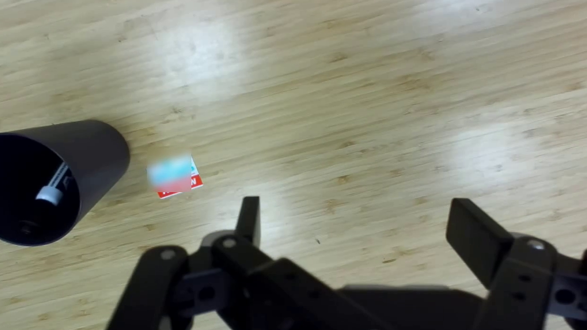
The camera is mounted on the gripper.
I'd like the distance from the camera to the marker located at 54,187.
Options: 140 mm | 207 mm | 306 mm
306 mm
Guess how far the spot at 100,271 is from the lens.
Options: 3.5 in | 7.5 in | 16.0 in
16.0 in
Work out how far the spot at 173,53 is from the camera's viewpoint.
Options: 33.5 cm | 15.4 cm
33.5 cm
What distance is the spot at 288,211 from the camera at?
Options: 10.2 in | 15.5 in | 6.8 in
15.5 in
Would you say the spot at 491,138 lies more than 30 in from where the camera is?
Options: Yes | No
No
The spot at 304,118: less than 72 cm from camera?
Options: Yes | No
Yes
